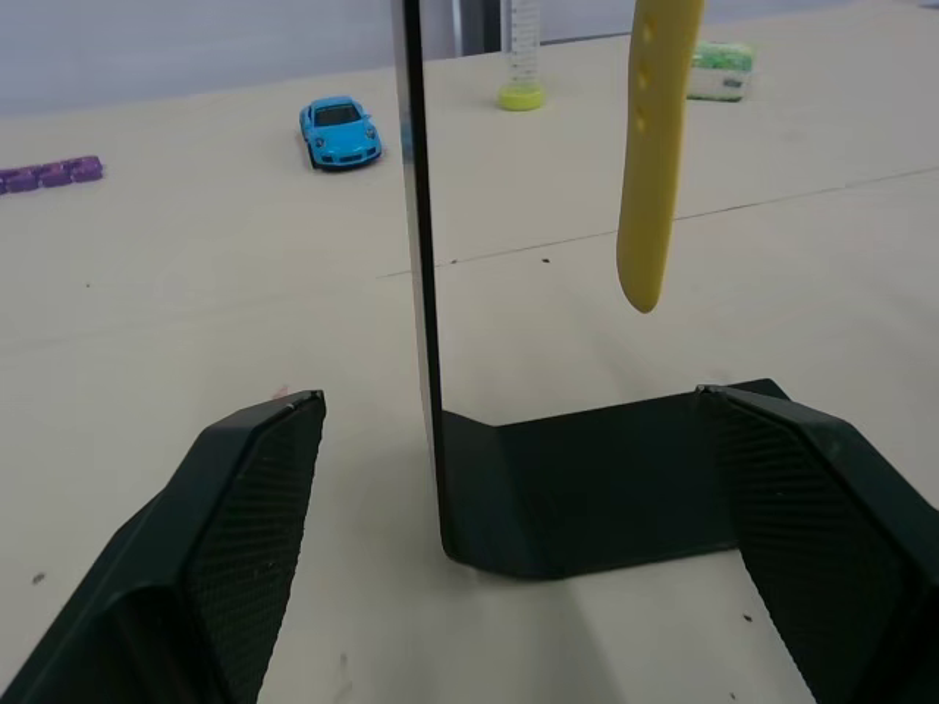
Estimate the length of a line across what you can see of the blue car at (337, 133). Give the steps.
Actual size ≈ 4.5 cm
Endpoints: (305, 143), (373, 123)
Size in the image = √((373 − 305)² + (143 − 123)²) = 71 px
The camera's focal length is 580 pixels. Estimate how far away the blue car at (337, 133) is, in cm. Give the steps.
Depth = focal length × actual size / size in the image = 580 × 4.5 / 71 = 36.8 cm
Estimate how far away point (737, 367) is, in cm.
19.5
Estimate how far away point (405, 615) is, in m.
0.134
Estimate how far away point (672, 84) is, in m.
0.089
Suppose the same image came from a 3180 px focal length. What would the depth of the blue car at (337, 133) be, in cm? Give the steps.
Depth = focal length × actual size / size in the image = 3180 × 4.5 / 71 = 201.5 cm
